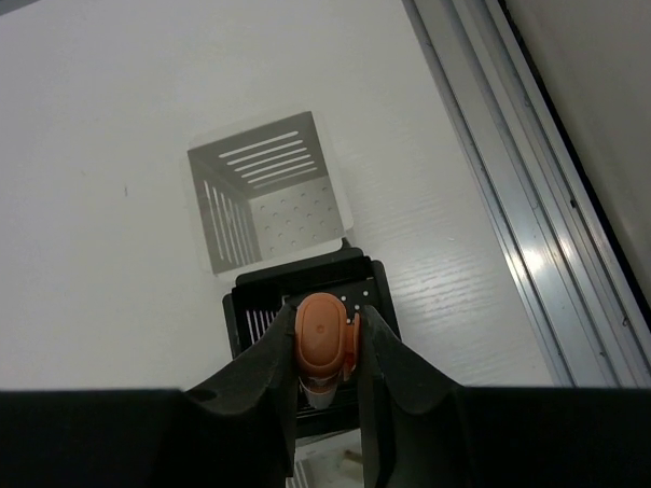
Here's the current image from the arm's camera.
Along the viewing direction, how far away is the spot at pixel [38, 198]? About 37.5 centimeters from the camera.
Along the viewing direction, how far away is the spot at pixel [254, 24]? About 37.2 centimeters from the camera.
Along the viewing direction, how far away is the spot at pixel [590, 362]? About 29.4 centimeters from the camera.
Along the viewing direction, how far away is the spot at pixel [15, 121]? About 39.3 centimeters from the camera.
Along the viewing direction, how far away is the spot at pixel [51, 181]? About 37.6 centimeters from the camera.
